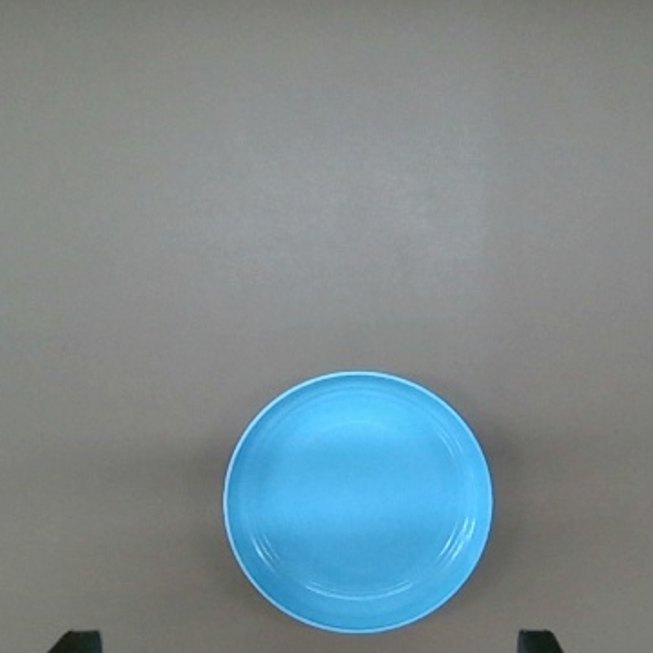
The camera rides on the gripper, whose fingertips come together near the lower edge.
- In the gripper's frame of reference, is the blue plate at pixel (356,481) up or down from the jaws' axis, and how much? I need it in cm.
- Down: 4.7 cm
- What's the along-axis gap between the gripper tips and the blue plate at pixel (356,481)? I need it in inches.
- About 14.4 in
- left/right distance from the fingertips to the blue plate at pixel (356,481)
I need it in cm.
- Right: 1.0 cm
